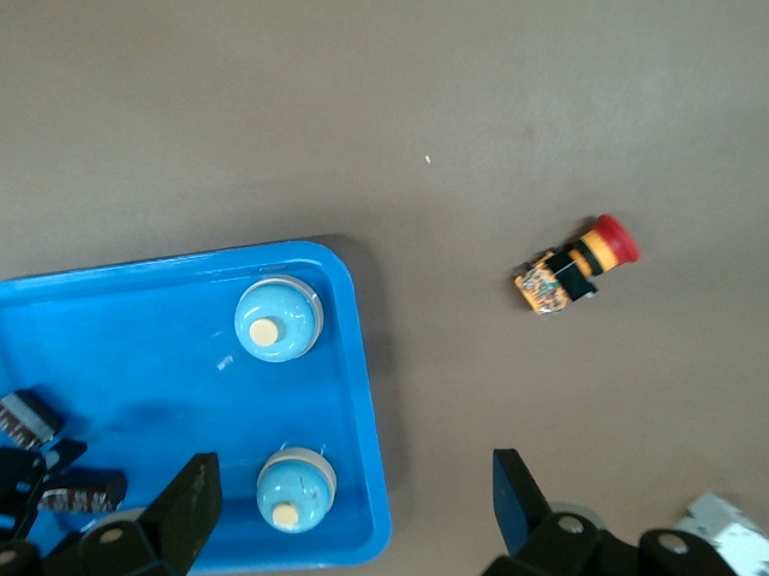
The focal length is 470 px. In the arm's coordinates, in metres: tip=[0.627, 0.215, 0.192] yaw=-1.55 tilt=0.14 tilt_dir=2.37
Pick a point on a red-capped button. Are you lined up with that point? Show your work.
Red-capped button: at (576, 268)
Where the gripper would land: (395, 314)
Error right in the image ≈ 0.123 m
Error up in the image ≈ 0.040 m
Image right, in the arm's axes = (cos(yaw), sin(yaw)) = (cos(-1.55), sin(-1.55)) = (0.021, -1.000)
Image up, in the arm's axes = (-sin(yaw), cos(yaw)) = (1.000, 0.021)
Move = error right * image right + error up * image up = 0.123 * (0.021, -1.000) + 0.040 * (1.000, 0.021) = (0.043, -0.122) m
Target = tip + move = (0.627, 0.215) + (0.043, -0.122) = (0.670, 0.093) m
Length of the move = sqrt(0.043^2 + (-0.122)^2) = 0.129 m
Lined up (within 0.02 m)? 0.129 >= 0.02, so no
